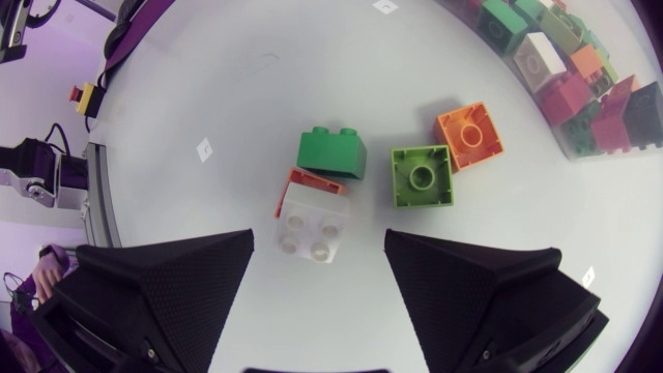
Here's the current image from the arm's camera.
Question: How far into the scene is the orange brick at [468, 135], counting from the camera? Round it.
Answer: 11 cm

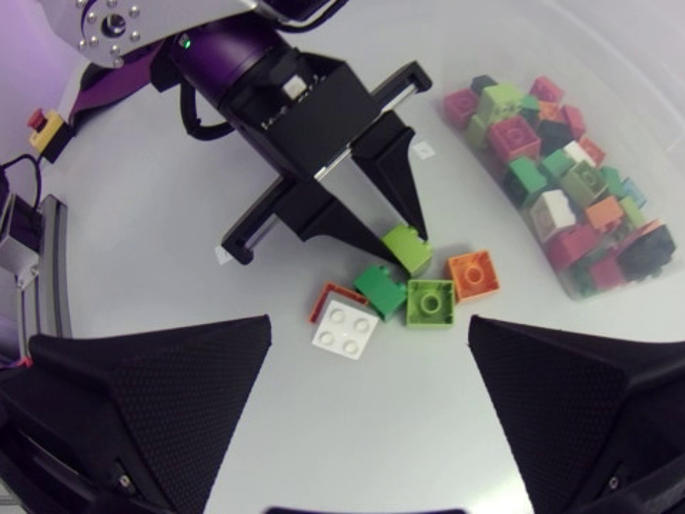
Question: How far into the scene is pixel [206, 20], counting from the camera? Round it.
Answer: 11 cm

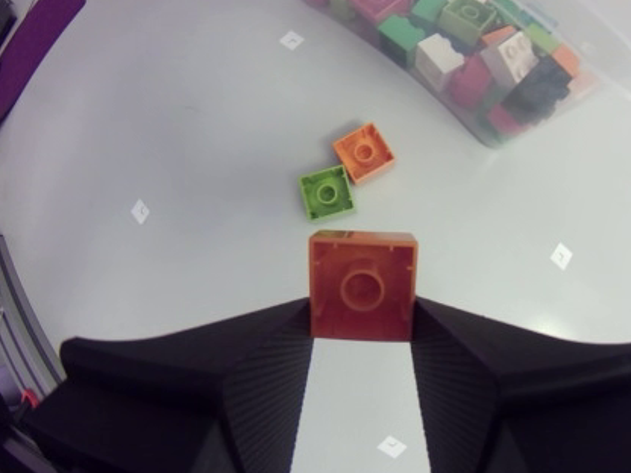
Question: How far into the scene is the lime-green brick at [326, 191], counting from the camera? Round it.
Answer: 23 cm

